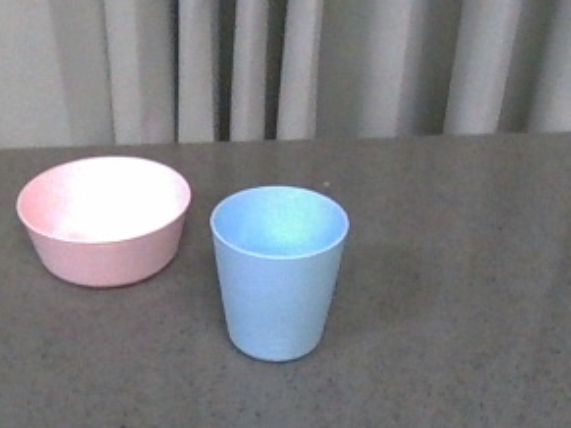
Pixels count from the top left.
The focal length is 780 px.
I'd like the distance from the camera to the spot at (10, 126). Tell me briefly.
The distance between the lens and the spot at (10, 126) is 69.2 cm.

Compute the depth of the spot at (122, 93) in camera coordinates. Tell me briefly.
The camera is separated from the spot at (122, 93) by 67.7 cm.

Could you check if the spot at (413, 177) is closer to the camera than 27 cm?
No.

